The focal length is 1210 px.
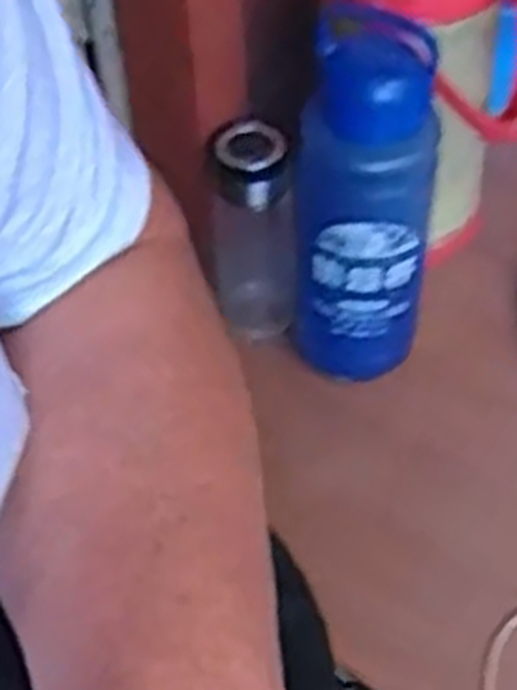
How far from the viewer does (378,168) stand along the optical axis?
844 mm

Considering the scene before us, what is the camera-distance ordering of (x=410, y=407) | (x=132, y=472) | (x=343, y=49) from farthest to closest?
1. (x=410, y=407)
2. (x=343, y=49)
3. (x=132, y=472)

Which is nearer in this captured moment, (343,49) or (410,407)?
(343,49)

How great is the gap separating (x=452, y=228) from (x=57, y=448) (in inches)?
33.33

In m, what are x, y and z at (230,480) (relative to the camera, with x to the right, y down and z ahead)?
(-0.008, 0.037, 0.326)

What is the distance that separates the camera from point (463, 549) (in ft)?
3.098

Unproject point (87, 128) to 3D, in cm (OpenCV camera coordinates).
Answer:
(-4.7, -5.9, 34.4)

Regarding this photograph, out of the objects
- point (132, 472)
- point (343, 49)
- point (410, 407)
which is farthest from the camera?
point (410, 407)

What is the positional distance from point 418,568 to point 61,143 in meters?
0.665

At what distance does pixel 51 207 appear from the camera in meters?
0.338

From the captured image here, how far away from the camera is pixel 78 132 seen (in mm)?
341

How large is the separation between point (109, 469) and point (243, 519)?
3.8 cm

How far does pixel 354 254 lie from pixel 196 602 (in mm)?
648

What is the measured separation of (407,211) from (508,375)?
25.1 cm

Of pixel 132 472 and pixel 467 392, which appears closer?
pixel 132 472

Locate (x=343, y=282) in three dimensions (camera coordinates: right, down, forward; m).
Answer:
(0.066, -0.047, 0.947)

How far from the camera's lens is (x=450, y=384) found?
1.055 meters

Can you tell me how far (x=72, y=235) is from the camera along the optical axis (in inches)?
13.60

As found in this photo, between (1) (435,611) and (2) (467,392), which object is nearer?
(1) (435,611)

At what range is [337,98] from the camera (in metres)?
0.860

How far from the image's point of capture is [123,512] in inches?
12.16

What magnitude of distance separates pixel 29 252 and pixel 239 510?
0.295 ft

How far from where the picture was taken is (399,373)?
106.6 centimetres
